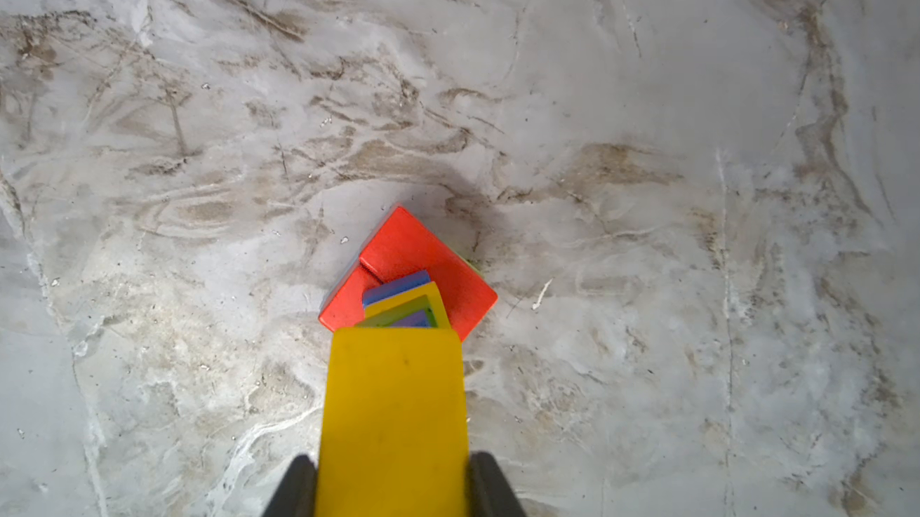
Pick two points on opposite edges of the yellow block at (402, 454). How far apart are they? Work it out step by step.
Real span: about 2.8 cm
Opposite edges: (319, 454), (467, 454)
Span in pixels = 467 - 319 = 148 px
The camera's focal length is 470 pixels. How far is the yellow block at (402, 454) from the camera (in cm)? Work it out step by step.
Distance = focal length * real span / span in pixels = 470 * 2.8 / 148 = 8.9 cm
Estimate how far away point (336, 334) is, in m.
0.105
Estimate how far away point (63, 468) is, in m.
0.260
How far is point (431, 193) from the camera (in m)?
0.252
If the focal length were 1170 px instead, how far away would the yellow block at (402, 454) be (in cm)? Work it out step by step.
Distance = focal length * real span / span in pixels = 1170 * 2.8 / 148 = 22.1 cm
